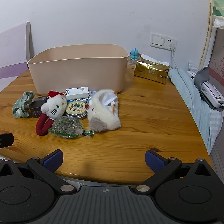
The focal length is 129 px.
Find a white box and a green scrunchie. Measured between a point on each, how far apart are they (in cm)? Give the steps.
White box: at (77, 92), depth ≈ 31.5 cm
Green scrunchie: at (22, 107), depth ≈ 27.1 cm
Difference across the image ≈ 14.0 cm
Depth difference = 31.5 - 27.1 = 4.4 cm
Total distance = sqrt(difference across the image^2 + depth difference^2) = sqrt(14.0^2 + 4.4^2) = 14.7 cm
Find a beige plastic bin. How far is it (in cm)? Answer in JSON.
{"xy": [79, 69], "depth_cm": 29.9}
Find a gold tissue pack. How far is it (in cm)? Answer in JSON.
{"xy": [152, 71], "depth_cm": 43.9}
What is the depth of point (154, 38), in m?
0.612
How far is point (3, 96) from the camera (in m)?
0.385
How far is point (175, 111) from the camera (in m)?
0.334
